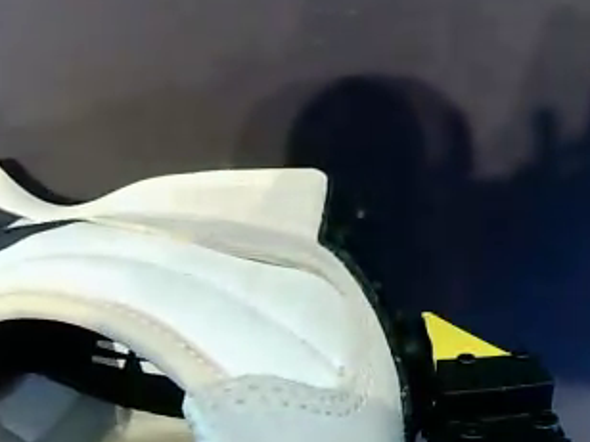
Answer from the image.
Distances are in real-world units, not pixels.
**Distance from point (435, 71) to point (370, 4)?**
Roughly 3.7 cm.

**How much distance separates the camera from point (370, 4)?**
That's 13.6 cm.

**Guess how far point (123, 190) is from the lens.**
I'd estimate 14.1 cm.

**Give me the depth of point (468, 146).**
The depth is 14.0 cm.

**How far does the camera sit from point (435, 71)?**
Roughly 13.7 cm from the viewpoint.

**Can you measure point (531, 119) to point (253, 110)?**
~10.9 cm

